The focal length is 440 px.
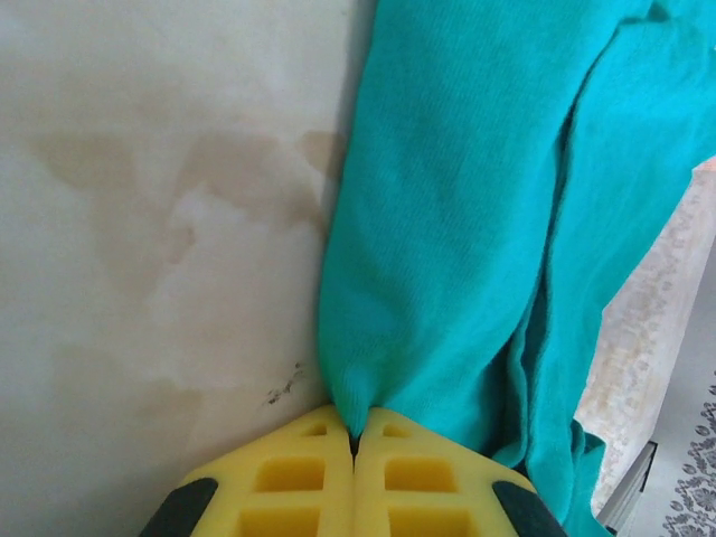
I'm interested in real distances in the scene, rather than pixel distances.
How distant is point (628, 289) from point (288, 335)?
248 mm

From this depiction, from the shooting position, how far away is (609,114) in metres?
0.13

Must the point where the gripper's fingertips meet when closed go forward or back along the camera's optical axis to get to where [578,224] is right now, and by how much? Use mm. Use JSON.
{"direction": "forward", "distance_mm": 46}

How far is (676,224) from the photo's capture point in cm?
31.4

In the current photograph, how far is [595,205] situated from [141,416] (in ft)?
0.47

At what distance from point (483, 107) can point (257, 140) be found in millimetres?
38

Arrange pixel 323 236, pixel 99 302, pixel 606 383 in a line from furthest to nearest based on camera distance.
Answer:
pixel 606 383 > pixel 323 236 > pixel 99 302

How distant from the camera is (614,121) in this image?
13.2 cm

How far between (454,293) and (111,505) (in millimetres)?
63

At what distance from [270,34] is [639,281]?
0.29m

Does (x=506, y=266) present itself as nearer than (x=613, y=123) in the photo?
Yes

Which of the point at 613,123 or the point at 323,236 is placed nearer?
the point at 323,236

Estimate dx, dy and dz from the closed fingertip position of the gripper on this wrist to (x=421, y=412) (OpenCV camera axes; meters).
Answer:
(0.015, -0.003, 0.004)

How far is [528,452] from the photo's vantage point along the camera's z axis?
13.6 centimetres

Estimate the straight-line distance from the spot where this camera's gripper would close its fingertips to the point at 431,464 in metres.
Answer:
0.03

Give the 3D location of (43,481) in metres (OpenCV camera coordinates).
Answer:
(-0.039, 0.027, 0.056)

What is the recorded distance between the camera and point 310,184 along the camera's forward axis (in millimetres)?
74

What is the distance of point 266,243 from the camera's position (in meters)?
0.07

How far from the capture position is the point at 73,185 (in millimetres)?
50

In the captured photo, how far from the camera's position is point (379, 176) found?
0.07 meters

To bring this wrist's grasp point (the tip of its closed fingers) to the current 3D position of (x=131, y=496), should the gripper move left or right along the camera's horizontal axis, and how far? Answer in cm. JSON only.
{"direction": "left", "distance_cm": 3.3}

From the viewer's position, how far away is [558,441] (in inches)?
5.87

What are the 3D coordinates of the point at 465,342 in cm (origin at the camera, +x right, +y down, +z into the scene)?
(2.5, 1.5, 9.4)

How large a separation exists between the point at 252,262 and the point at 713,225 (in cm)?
56.2

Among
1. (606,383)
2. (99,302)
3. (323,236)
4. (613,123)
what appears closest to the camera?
(99,302)

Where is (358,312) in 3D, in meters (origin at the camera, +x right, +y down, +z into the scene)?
(0.001, 0.007, 0.079)

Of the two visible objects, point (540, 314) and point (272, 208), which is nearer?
point (272, 208)
